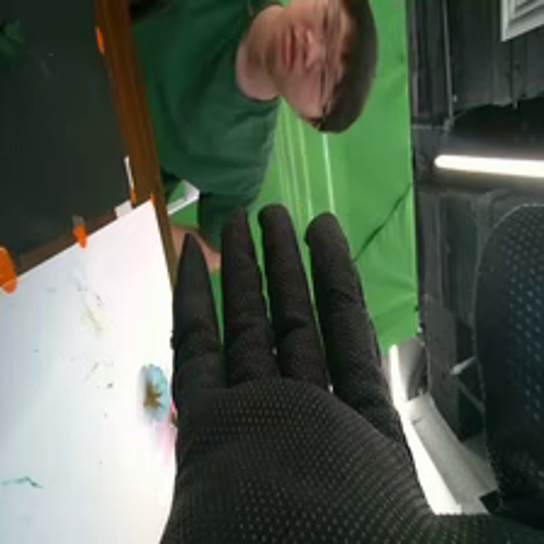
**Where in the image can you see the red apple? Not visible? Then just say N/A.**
N/A

**The point at (37, 399) — depth in m? No need to be exact. Reply in plain English.**
Roughly 0.18m from the viewpoint.

**Say the depth of the point at (125, 474). In m, please. No need to be exact. Reply in plain English.**
The point at (125, 474) sits about 0.26m away.

**Ranking the light blue flower and the point at (59, 83) by distance from the camera, which comes out farther? Reply in plain English. Not visible? Then just say N/A.**
The farther one is the light blue flower.

